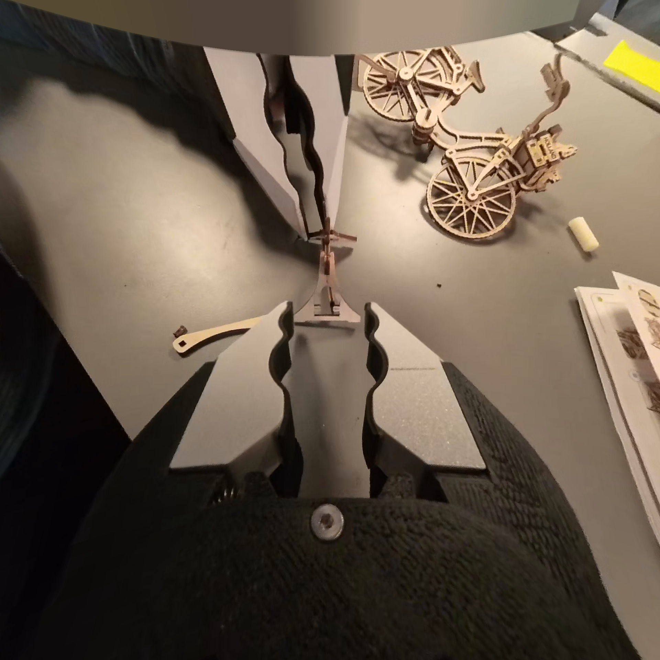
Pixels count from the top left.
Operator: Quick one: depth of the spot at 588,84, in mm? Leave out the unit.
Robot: 322
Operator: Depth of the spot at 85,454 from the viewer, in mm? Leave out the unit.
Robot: 183
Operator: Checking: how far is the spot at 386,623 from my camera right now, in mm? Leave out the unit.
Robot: 39
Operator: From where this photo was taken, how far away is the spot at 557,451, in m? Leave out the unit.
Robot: 0.154
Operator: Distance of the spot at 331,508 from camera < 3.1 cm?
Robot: No
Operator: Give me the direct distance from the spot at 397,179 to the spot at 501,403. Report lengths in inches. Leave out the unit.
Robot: 7.2
